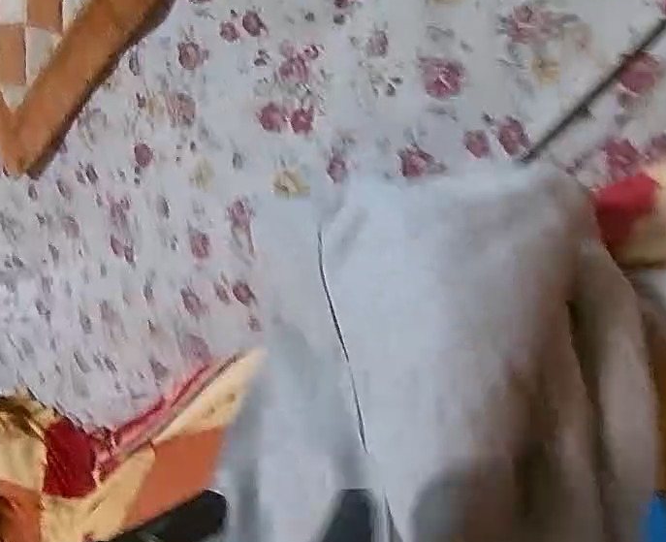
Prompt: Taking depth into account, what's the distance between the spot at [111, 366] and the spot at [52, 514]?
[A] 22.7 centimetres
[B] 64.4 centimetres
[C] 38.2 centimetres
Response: [A]

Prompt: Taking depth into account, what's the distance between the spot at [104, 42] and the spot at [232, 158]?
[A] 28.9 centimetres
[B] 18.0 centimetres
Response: [B]

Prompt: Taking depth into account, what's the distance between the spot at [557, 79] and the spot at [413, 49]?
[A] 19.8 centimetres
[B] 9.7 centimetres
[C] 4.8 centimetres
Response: [B]

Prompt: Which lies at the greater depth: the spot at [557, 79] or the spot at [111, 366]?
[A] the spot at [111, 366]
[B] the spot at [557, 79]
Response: [A]

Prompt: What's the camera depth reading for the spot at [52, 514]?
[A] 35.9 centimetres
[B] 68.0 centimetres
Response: [B]

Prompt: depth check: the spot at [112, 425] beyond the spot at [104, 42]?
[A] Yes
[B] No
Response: [A]

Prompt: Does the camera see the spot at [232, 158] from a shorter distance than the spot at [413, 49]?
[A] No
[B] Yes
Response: [A]

